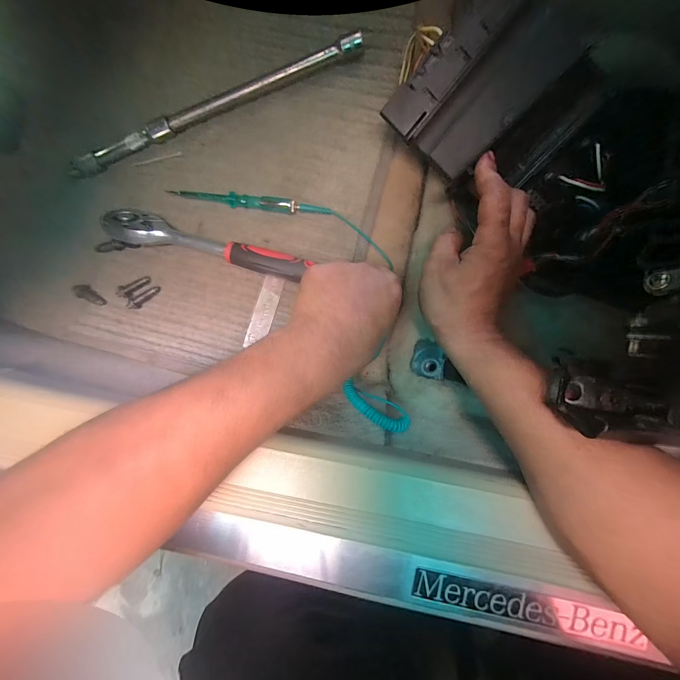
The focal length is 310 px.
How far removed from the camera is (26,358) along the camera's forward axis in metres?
0.302

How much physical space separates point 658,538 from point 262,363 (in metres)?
0.240

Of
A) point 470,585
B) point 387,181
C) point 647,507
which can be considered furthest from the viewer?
point 387,181

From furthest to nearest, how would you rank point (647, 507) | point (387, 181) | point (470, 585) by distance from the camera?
point (387, 181)
point (470, 585)
point (647, 507)

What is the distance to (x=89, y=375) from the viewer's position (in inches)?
11.42

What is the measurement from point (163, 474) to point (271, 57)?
455 millimetres

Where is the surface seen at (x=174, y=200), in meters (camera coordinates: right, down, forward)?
(-0.188, -0.159, 0.355)

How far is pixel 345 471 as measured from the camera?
0.757 ft

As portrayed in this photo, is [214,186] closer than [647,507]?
No

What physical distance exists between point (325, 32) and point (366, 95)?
0.089 metres

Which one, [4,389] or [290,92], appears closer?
[4,389]

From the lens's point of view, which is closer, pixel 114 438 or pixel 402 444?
pixel 114 438

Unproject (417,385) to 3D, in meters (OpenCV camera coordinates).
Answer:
(0.081, 0.047, 0.324)

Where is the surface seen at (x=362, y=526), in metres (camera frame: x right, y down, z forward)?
(0.016, 0.133, 0.222)

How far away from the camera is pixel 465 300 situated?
0.812 feet

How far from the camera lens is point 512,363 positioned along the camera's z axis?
0.234 metres

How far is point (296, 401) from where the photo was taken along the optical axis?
20.7 centimetres

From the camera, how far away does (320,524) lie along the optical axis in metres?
0.223

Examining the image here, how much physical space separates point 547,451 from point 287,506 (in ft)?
0.597

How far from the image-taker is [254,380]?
0.653 ft

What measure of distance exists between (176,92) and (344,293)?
369 millimetres

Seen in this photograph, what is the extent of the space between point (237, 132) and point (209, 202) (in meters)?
0.088

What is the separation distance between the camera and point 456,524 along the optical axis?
0.722 feet
